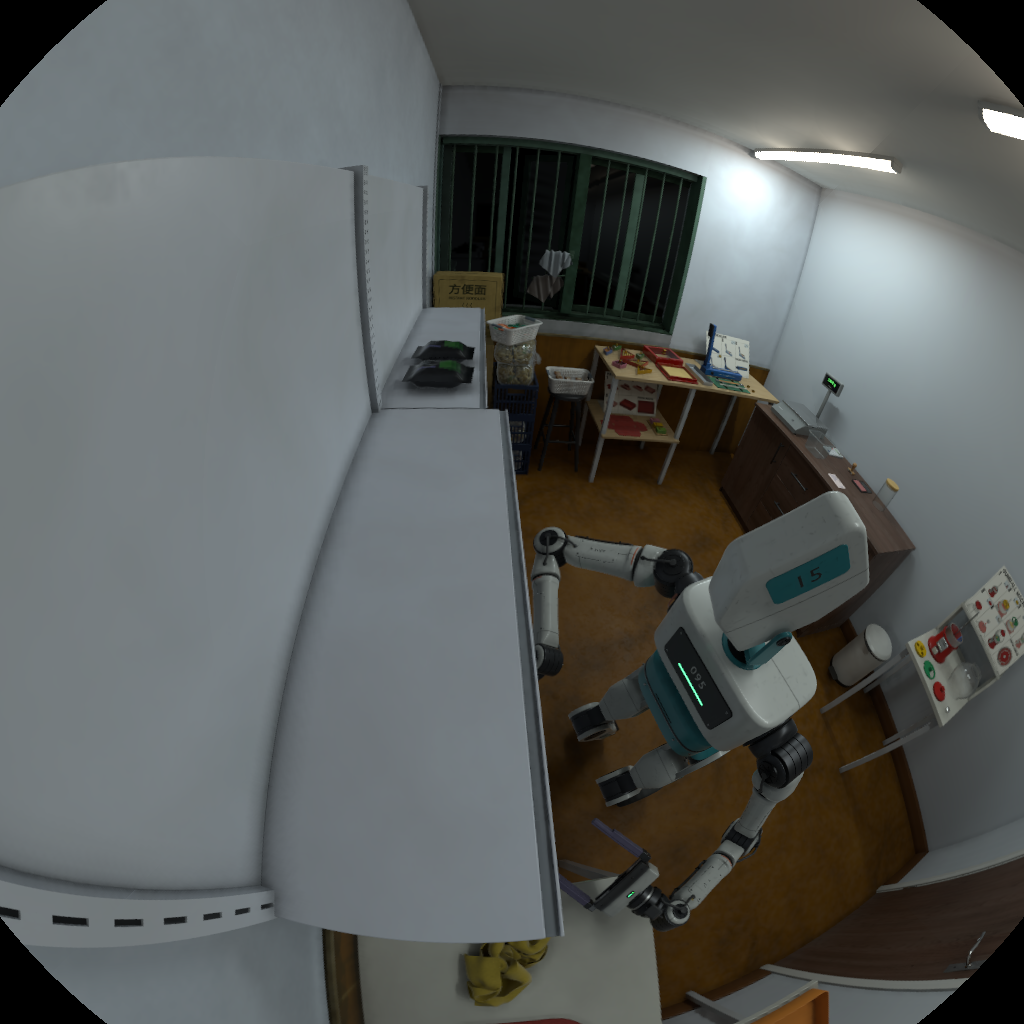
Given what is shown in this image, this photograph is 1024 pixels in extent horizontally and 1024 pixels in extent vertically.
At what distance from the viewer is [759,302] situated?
2306 millimetres

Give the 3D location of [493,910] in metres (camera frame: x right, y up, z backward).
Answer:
(-0.018, -0.379, -0.236)

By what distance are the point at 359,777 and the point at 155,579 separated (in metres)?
0.280

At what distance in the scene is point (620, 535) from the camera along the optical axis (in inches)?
96.50

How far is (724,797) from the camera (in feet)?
4.214

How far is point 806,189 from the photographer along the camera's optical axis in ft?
5.220

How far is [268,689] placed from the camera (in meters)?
0.346

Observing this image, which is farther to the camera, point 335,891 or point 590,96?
point 590,96

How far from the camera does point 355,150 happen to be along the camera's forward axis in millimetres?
568

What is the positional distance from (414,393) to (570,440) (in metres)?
2.228

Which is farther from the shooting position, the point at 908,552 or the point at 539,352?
the point at 539,352

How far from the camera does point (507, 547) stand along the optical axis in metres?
0.575

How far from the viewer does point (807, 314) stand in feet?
7.031

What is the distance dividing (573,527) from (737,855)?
81.02 inches

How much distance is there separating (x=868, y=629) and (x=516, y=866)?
2416mm

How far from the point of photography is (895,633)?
1481 millimetres

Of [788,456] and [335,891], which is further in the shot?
[788,456]

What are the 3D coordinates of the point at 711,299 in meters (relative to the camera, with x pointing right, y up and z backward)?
(1.453, 1.548, -2.323)

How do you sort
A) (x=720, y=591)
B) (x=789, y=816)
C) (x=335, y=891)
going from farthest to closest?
(x=789, y=816) → (x=720, y=591) → (x=335, y=891)

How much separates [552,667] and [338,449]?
59.1 cm

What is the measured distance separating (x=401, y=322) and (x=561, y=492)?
1826mm

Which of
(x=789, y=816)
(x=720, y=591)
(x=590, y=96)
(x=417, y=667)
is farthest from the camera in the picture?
(x=590, y=96)

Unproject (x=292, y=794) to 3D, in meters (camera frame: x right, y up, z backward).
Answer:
(-0.232, -0.299, -0.295)
